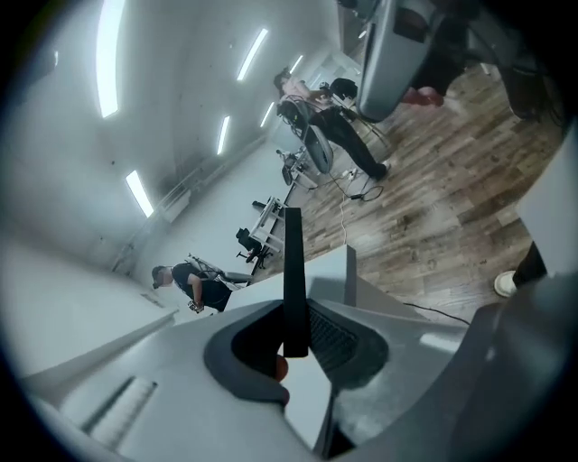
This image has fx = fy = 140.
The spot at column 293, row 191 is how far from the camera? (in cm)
about 520.2 cm
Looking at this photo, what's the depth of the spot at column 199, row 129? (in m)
about 2.603 m
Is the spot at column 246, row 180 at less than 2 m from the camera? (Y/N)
N
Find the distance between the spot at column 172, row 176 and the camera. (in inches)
about 104.4 in
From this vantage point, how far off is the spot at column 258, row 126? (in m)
about 5.235 m
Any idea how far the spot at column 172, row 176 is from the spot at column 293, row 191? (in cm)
about 401.0 cm
